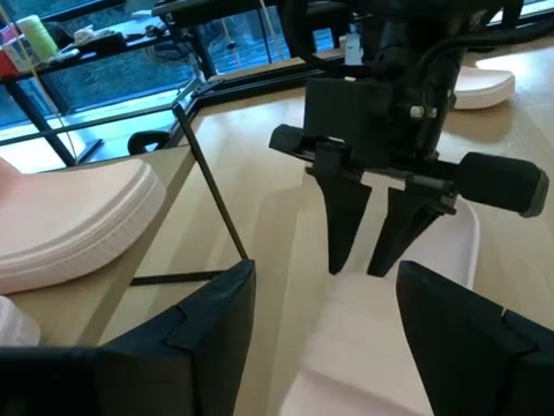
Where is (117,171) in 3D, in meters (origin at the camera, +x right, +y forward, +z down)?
(-0.092, 0.220, -0.021)

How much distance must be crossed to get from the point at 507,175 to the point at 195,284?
302mm

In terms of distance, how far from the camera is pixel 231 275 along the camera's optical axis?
92 millimetres

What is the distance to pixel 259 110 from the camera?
68.9 cm

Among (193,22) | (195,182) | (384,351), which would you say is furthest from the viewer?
(193,22)

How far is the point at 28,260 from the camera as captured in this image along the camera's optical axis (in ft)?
0.608

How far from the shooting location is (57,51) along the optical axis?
6.830ft

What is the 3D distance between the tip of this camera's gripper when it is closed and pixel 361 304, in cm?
21.9

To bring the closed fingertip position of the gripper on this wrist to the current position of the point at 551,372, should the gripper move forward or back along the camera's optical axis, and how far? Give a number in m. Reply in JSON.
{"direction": "back", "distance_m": 0.059}

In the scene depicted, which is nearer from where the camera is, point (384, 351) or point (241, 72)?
point (384, 351)

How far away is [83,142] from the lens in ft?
10.566

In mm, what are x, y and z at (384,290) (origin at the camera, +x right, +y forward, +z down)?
(93, 315, 71)

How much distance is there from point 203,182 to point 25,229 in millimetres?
348

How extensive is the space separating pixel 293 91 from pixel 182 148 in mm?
460

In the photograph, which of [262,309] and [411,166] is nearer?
[411,166]

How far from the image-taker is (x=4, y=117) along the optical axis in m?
3.518

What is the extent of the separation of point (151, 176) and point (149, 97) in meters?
3.453

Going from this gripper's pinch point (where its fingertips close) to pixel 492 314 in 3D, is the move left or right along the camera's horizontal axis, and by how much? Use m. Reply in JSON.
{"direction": "right", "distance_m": 0.026}

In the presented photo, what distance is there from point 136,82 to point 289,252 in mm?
3370

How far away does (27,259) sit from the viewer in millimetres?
185

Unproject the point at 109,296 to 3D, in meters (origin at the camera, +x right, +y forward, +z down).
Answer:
(-0.085, 0.192, 0.045)

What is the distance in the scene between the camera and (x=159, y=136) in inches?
25.75

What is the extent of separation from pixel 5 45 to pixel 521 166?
8.169ft

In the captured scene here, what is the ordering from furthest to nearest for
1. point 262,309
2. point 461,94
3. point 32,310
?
point 461,94 > point 262,309 > point 32,310

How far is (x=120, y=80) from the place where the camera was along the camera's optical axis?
3300 millimetres

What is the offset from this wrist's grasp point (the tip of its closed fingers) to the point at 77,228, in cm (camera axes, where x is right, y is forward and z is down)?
(-11.0, 7.3, -1.1)

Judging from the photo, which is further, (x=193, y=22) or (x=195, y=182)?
(x=193, y=22)
